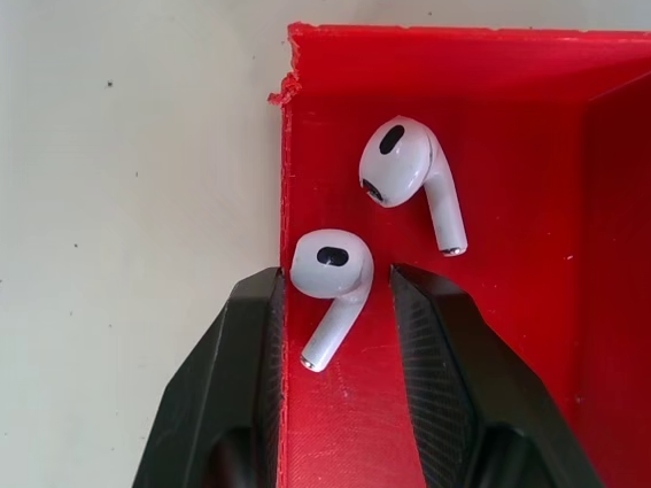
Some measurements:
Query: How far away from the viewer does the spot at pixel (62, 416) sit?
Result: 12.6 centimeters
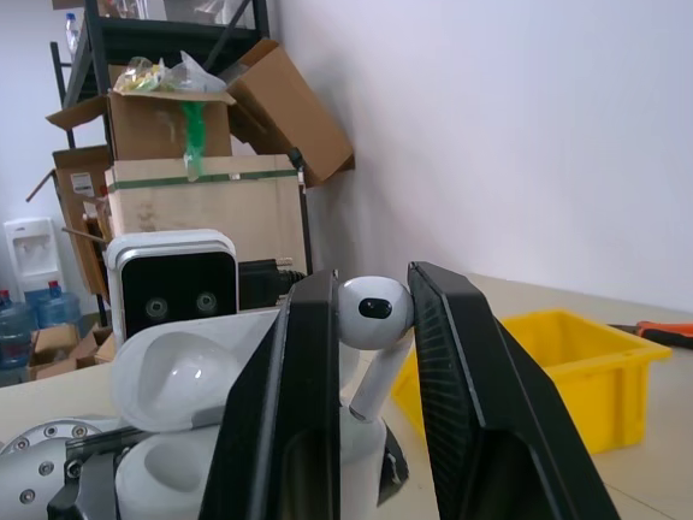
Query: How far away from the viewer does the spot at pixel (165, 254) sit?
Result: 18.1 centimeters
